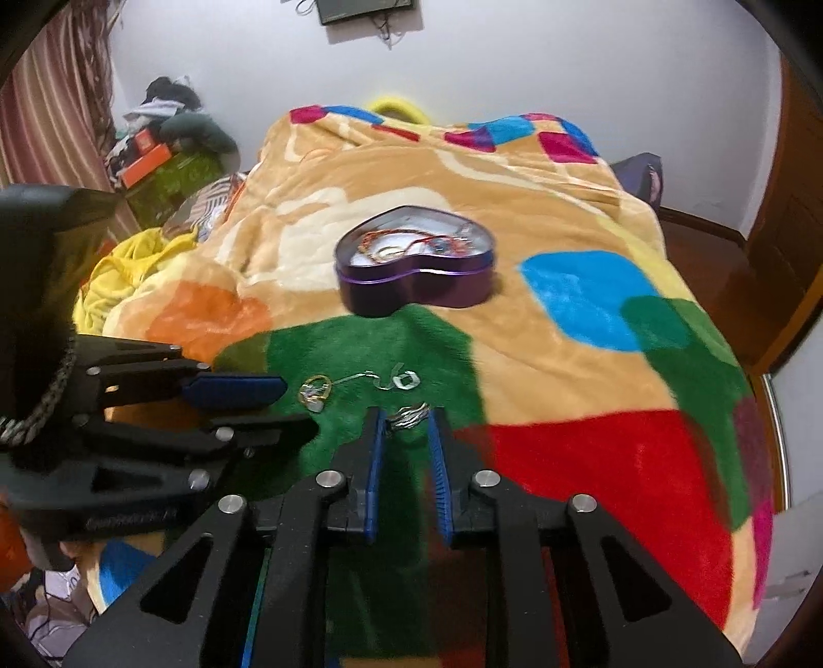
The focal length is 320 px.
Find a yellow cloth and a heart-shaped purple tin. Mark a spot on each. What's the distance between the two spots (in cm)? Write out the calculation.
Yellow cloth: at (144, 254), depth ≈ 52.8 cm
Heart-shaped purple tin: at (438, 258), depth ≈ 17.4 cm
Offset across the image ≈ 62.1 cm
Depth offset = 52.8 - 17.4 = 35.4 cm
Total distance = sqrt(offset across the image^2 + depth offset^2) = sqrt(62.1^2 + 35.4^2) = 71.5 cm
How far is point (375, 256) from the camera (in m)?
0.204
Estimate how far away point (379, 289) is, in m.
0.179
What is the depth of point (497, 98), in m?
1.001
